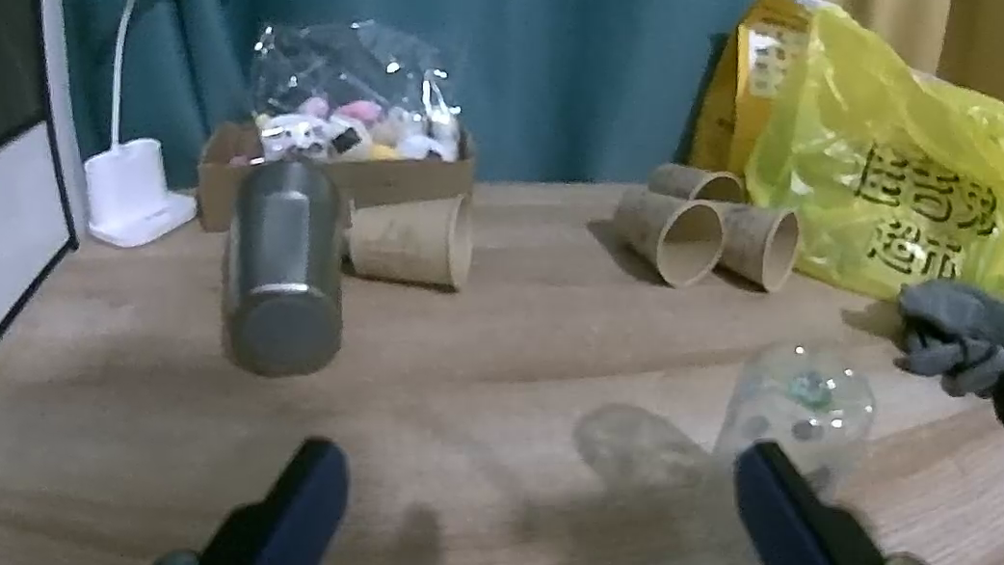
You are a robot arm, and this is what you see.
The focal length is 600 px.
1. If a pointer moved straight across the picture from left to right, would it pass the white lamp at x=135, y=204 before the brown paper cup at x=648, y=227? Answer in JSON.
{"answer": "yes"}
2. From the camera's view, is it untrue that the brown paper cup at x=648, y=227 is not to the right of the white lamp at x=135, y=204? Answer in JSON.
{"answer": "yes"}
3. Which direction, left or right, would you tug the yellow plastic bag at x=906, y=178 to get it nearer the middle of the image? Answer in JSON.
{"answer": "left"}
